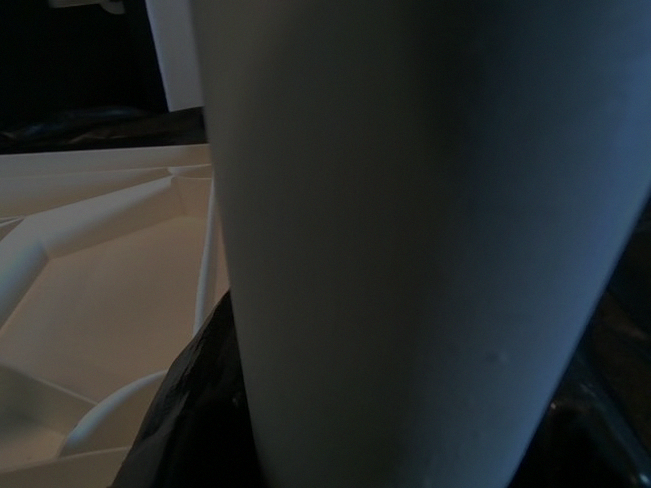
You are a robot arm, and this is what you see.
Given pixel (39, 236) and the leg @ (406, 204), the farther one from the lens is pixel (39, 236).
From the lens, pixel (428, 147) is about 0.04 meters away.
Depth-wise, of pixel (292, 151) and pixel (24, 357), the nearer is pixel (292, 151).
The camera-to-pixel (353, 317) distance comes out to 0.05 meters.
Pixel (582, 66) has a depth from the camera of 0.04 meters.
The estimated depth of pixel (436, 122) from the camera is 0.04 meters.
